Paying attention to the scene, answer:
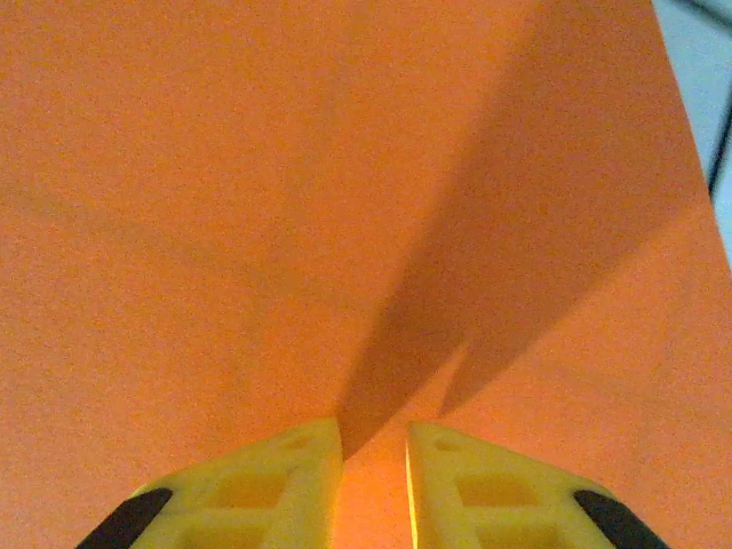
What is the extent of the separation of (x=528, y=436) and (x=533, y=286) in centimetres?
3.4

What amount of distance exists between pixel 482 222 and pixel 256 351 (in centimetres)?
5.5

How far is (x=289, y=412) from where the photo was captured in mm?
91

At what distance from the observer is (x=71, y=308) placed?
8.2cm

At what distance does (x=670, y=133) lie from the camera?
10.8 cm

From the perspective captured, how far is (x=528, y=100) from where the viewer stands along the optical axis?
10.0 cm

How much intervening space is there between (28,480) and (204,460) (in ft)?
0.101

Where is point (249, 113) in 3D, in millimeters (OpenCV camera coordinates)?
(-22, -32, 88)

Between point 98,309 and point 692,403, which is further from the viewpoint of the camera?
point 692,403

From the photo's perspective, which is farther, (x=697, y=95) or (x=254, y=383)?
(x=697, y=95)

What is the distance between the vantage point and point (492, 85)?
0.098m

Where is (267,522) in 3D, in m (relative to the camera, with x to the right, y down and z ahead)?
(-0.012, 0.031, 0.058)

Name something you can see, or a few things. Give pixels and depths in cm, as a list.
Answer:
- sheet (230, 206): 8.8 cm

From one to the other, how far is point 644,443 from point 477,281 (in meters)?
0.061

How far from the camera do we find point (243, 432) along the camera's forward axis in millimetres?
89

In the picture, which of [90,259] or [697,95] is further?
[697,95]

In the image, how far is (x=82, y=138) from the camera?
3.22 inches

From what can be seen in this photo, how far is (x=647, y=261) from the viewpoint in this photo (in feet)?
0.357
